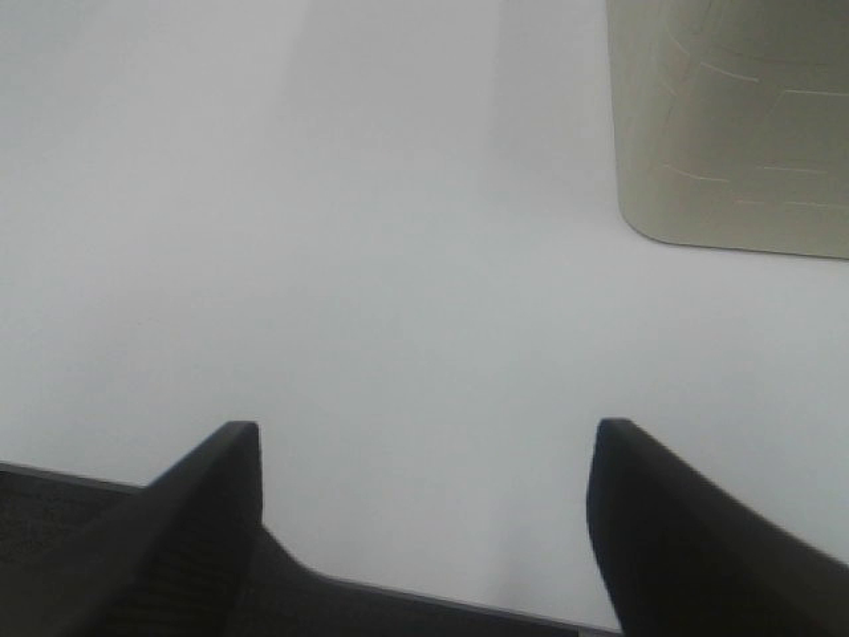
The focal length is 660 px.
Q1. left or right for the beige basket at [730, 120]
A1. right

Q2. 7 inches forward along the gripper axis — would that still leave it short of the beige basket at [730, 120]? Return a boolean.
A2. true

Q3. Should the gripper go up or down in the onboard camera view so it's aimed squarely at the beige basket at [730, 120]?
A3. up

